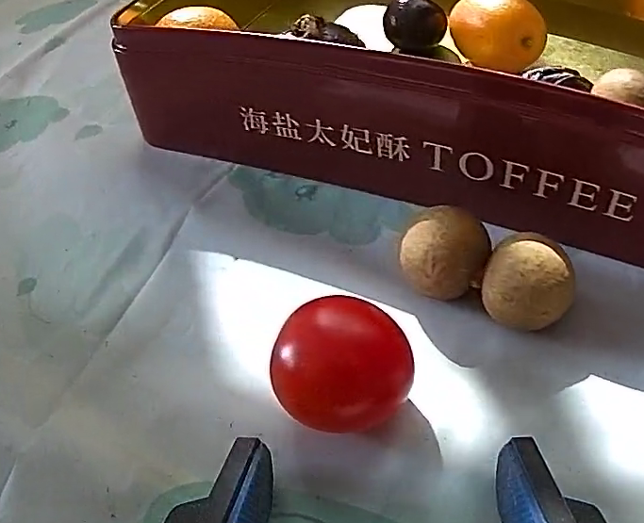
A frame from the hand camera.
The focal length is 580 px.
Between the red tomato located at [342, 363] and the toffee tin located at [479, 165], the greater distance from the camera belongs to the toffee tin.
The range from the camera to the orange located at [498, 30] is 0.20 m.
Looking at the dark plum located at [415, 21] and pixel [235, 471], the one further back is the dark plum located at [415, 21].
